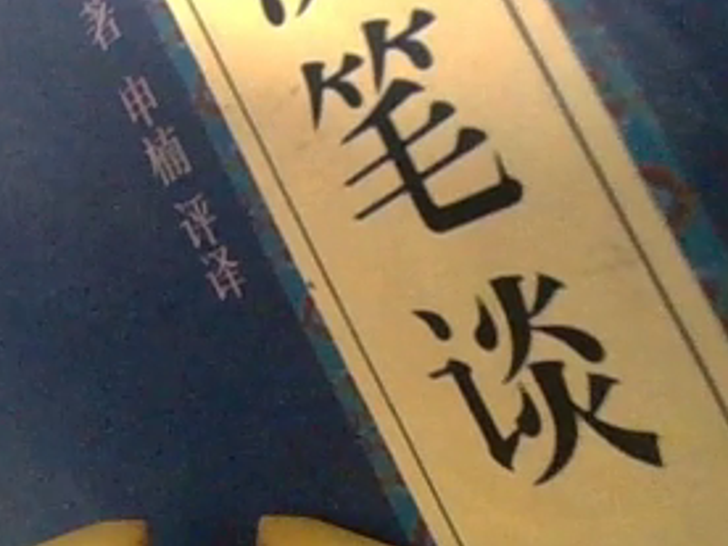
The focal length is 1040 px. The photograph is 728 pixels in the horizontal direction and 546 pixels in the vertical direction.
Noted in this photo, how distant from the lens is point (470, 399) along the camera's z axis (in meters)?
0.077

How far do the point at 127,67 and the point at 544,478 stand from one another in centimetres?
4.7

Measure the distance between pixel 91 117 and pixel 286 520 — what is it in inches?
1.57

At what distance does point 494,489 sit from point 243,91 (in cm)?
3.5

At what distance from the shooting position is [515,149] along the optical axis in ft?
0.227

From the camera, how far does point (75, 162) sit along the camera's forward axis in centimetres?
9.7

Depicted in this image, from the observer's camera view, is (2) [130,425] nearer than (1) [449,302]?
No

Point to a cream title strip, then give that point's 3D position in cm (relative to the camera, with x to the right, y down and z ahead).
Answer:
[391, 67], at (0.2, -1.4, 7.2)

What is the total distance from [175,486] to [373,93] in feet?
0.152

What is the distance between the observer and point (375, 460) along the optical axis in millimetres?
84

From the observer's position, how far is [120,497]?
0.345ft

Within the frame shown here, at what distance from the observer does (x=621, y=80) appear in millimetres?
65

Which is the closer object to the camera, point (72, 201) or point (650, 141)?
point (650, 141)

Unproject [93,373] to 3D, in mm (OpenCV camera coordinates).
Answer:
(-27, 10, 103)

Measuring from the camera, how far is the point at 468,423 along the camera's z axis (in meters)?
0.078

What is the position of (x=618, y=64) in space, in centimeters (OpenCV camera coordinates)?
(1.5, -1.3, 6.4)

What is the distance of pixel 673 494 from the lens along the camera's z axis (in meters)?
0.073

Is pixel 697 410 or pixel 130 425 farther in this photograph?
pixel 130 425
